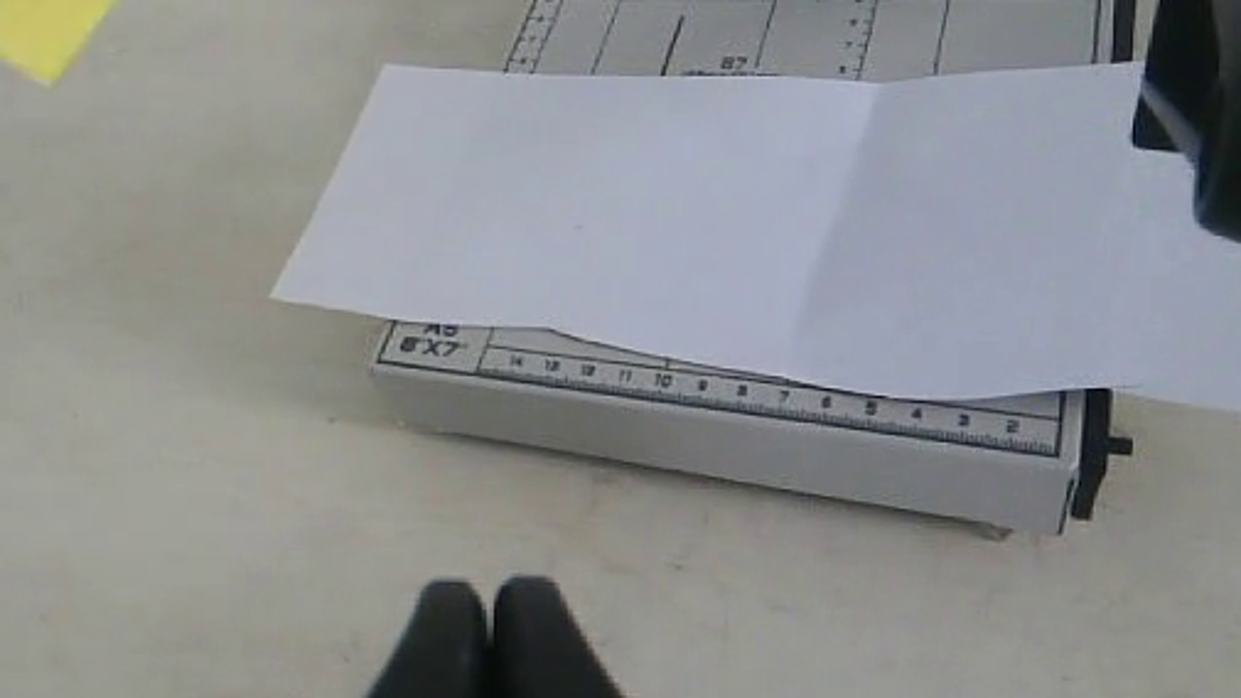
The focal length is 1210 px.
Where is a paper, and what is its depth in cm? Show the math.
Position in the image: (935, 239)
Opposite edges: (321, 203), (1210, 239)
Apparent size = sqrt((1210 - 321)**2 + (239 - 203)**2) = 890 px
Real size ~ 23.7 cm
Distance from the camera = focal length * real size / apparent size = 1210 * 23.7 / 890 = 32.2 cm
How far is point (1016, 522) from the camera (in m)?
0.289
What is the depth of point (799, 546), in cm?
31.0
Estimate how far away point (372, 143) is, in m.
0.388
